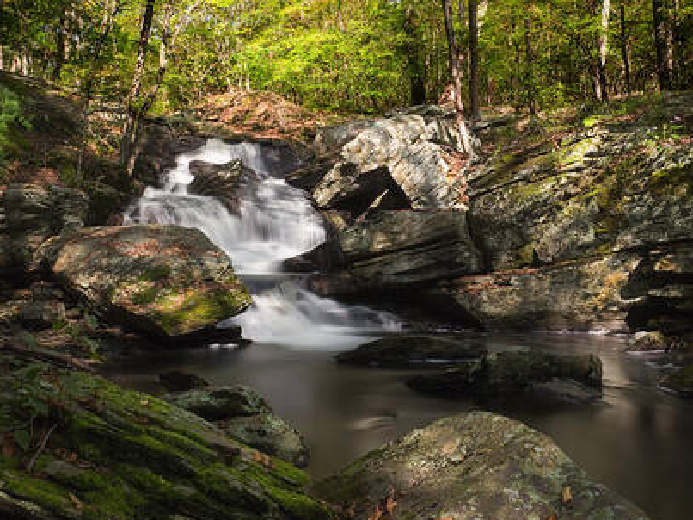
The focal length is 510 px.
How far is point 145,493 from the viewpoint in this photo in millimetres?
2891

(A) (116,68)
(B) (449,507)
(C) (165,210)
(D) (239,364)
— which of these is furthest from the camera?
(A) (116,68)

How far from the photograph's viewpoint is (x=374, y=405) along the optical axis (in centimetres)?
749

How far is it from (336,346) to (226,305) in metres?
2.64

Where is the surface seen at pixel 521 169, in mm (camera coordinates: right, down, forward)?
(4440, -2285, 12601)

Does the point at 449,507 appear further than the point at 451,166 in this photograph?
No

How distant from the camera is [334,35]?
1919 cm

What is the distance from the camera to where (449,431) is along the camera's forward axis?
4.19 metres

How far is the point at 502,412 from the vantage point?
6820 mm

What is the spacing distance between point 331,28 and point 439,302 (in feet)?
53.3

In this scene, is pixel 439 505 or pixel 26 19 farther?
pixel 26 19

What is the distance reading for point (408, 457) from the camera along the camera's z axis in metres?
4.13

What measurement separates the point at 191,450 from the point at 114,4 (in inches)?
573

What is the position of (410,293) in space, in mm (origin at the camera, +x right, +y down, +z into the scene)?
(1567, 812, 12338)

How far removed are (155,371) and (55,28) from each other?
1491 centimetres

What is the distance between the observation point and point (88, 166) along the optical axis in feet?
44.5

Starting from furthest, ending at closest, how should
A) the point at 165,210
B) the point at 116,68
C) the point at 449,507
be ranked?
the point at 116,68, the point at 165,210, the point at 449,507

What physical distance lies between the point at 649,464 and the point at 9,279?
11.0m

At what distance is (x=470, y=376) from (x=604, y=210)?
5.77 m

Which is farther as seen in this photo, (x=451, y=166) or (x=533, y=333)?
(x=451, y=166)

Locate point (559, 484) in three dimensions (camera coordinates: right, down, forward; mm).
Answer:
(1423, 1492, 3360)

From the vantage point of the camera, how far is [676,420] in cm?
661

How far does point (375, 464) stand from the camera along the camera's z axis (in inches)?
167
